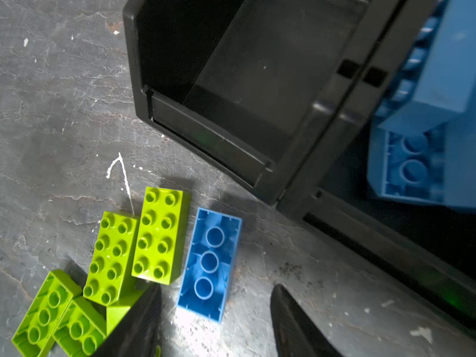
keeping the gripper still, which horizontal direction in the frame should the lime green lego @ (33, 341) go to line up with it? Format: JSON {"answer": "right"}
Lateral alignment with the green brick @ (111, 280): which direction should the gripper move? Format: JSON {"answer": "left"}
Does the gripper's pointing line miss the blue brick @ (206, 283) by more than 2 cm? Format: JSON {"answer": true}
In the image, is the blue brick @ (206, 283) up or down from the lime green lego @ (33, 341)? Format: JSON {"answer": "up"}
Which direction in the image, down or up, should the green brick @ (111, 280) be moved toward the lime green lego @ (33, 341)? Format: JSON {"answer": "down"}
